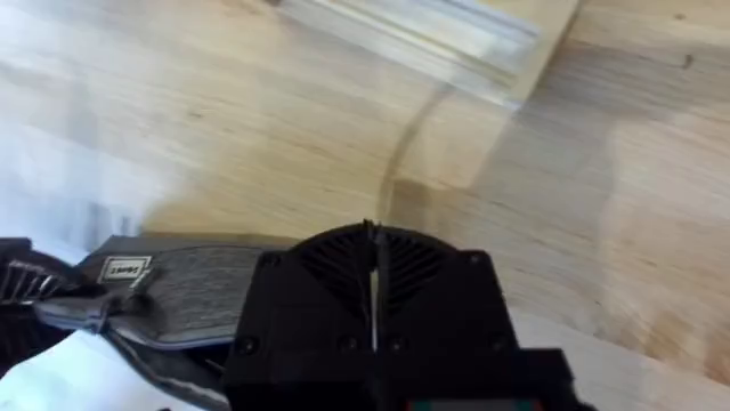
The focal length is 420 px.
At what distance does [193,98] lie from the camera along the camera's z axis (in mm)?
318

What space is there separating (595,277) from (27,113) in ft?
1.539

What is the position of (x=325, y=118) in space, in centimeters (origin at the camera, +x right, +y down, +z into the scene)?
(-3.1, -5.7, 29.4)

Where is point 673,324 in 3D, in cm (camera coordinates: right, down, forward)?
(18.7, 7.7, 25.7)

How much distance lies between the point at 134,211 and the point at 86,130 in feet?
0.260

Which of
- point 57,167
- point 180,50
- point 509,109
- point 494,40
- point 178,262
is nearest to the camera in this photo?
point 494,40

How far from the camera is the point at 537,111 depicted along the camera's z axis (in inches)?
10.19

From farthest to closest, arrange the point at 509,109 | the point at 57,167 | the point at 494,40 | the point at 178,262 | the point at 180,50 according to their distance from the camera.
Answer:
1. the point at 57,167
2. the point at 180,50
3. the point at 178,262
4. the point at 509,109
5. the point at 494,40

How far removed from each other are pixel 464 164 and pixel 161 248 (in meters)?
0.228

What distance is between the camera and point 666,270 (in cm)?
25.3

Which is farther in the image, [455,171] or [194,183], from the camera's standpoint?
[194,183]

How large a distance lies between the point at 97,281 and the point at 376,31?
255 mm

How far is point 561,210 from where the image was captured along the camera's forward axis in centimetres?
26.4

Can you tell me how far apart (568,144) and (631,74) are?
0.051 metres

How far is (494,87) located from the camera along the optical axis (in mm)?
250

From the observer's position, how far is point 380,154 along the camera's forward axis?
0.944 feet

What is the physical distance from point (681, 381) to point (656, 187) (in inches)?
4.88

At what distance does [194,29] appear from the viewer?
0.310 m

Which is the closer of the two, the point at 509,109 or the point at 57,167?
the point at 509,109

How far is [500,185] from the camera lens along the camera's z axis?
0.889 ft

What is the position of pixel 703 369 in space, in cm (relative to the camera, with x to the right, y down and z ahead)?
(20.5, 10.4, 25.6)

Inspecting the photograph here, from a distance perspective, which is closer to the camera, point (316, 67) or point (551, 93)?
point (551, 93)

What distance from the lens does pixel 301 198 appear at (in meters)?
0.307
